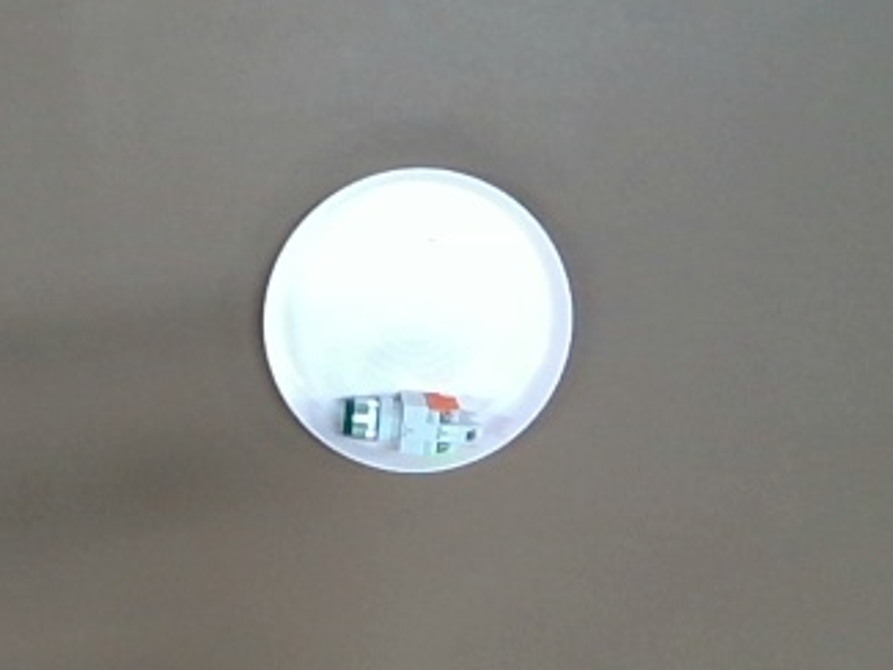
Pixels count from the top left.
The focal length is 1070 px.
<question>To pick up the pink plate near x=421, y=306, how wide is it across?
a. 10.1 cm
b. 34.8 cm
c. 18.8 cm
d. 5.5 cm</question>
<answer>c</answer>
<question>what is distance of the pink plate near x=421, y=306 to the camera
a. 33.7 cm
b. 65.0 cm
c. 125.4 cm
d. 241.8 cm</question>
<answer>b</answer>
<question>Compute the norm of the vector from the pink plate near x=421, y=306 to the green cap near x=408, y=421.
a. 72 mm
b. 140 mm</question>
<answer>a</answer>
